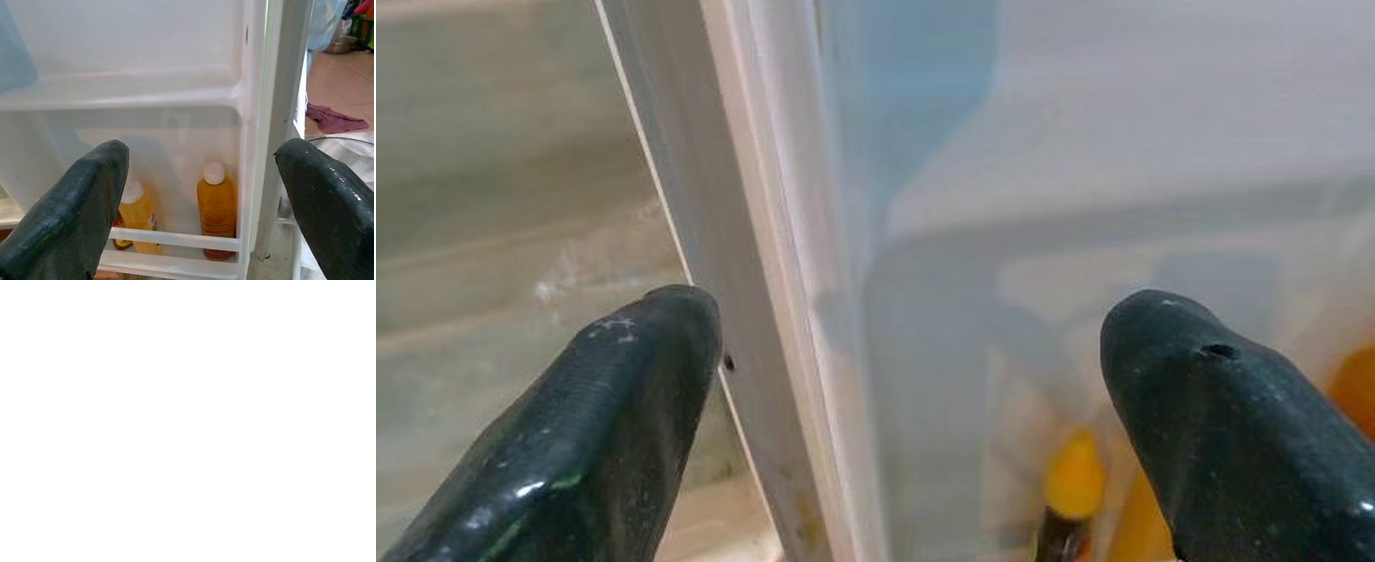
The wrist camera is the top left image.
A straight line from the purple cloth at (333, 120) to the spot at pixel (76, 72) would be 1274 mm long.
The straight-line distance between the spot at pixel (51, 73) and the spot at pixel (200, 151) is 214 mm.
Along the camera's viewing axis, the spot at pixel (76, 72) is 283 mm out.
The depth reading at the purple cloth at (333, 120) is 1208 mm.
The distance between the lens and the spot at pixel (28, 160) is 368 mm.
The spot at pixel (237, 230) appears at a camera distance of 364 mm.
